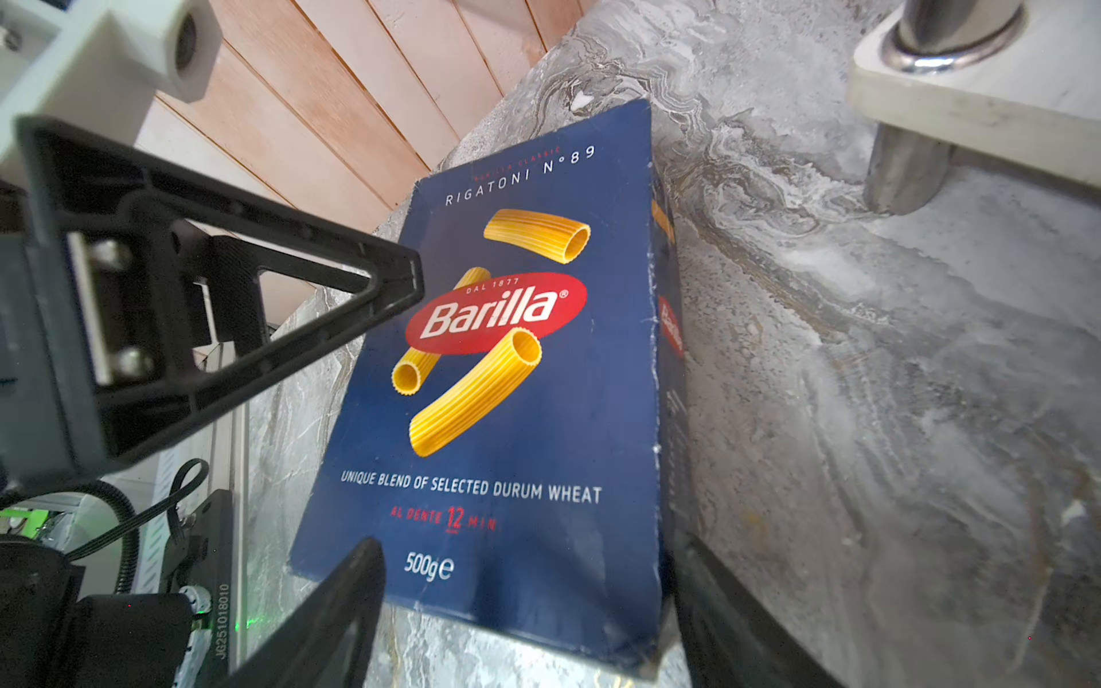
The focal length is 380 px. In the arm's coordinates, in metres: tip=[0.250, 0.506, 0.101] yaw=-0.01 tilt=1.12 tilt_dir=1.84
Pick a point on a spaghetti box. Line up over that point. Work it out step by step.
Spaghetti box: at (510, 438)
Spot straight below the gripper: (543, 559)
Offset right in the picture ≈ -0.011 m
Offset up in the picture ≈ 0.034 m
Picture right, in the arm's axes = (cos(yaw), sin(yaw)) = (cos(-0.01), sin(-0.01)) = (1.000, -0.010)
Picture up, in the arm's axes = (-sin(yaw), cos(yaw)) = (0.010, 1.000)
Move = offset right * picture right + offset up * picture up = -0.011 * (1.000, -0.010) + 0.034 * (0.010, 1.000) = (-0.011, 0.034) m
Target = tip + move = (0.250, 0.506) + (-0.011, 0.034) = (0.239, 0.540) m
Length of the move = sqrt((-0.011)^2 + 0.034^2) = 0.036 m
Already lined up (within 0.02 m)? 0.036 >= 0.02, so no
